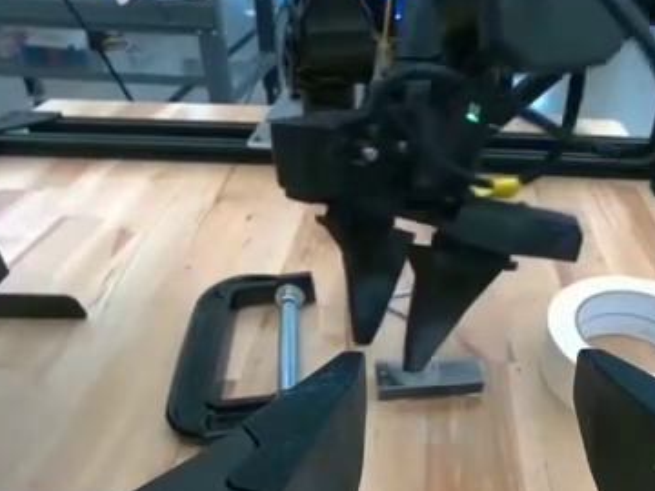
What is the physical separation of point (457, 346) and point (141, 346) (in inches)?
8.43

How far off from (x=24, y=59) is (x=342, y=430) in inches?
108.19

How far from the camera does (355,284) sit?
0.337 meters

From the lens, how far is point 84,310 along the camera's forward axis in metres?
0.447

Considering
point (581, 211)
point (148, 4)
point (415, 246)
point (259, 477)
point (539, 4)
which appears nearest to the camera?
point (259, 477)

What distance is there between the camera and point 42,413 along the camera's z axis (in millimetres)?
372

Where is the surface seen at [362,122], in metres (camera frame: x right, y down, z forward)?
(0.016, -0.052, 0.256)

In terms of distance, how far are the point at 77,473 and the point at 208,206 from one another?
0.303 m

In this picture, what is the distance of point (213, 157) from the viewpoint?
0.668m

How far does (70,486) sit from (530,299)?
0.320 m

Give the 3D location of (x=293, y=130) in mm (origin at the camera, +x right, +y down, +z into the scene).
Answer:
(-14, -51, 272)

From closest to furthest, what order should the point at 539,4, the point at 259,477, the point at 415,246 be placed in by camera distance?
the point at 259,477 < the point at 539,4 < the point at 415,246

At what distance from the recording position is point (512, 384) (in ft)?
1.175

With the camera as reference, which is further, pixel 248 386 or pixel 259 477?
pixel 248 386

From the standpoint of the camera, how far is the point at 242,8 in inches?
91.77

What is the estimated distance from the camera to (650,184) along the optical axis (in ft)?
1.917

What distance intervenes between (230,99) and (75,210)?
1.682m

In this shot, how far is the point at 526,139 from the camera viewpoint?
64.3 cm

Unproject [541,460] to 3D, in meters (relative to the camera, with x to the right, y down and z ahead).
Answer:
(0.119, 0.120, 0.307)

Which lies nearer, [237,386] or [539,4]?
[539,4]

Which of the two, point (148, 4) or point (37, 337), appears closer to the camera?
point (37, 337)

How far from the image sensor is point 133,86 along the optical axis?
2.424 metres

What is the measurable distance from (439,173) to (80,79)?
2.458 metres
